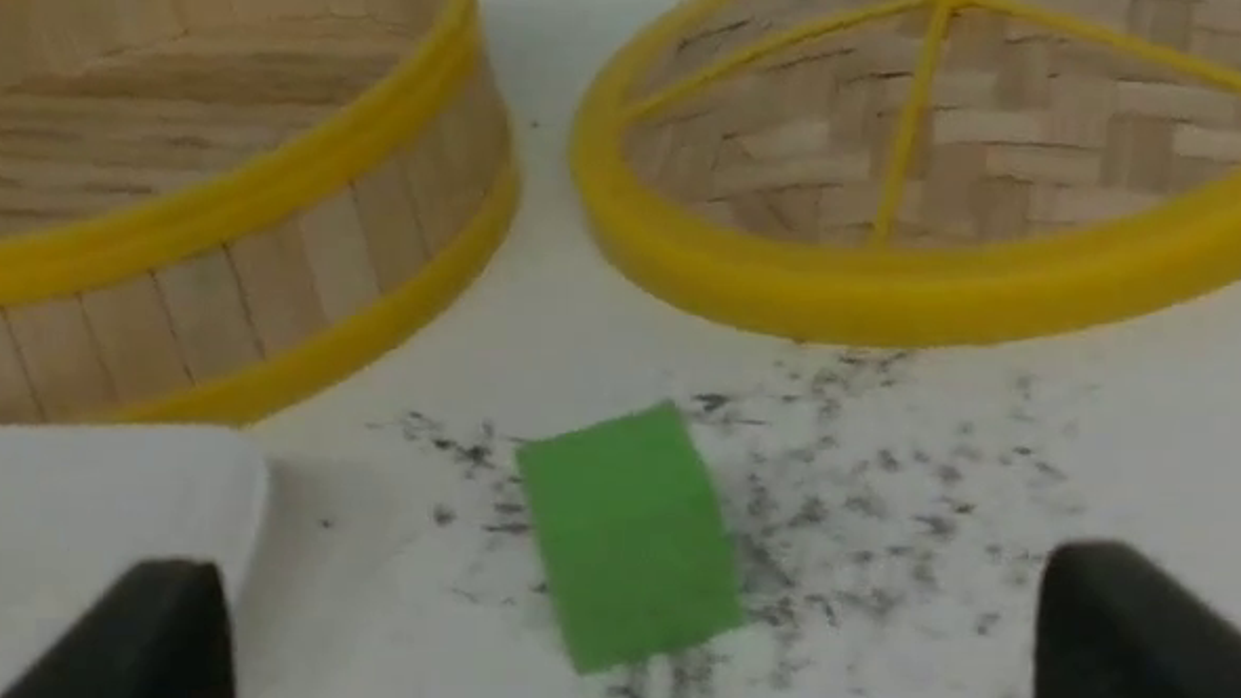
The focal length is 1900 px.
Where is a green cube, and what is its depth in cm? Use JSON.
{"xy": [642, 577], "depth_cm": 36.7}
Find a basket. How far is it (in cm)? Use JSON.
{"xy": [987, 125], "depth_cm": 47.6}
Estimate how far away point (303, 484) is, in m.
0.454
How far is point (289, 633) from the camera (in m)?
0.405
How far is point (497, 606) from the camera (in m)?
0.399
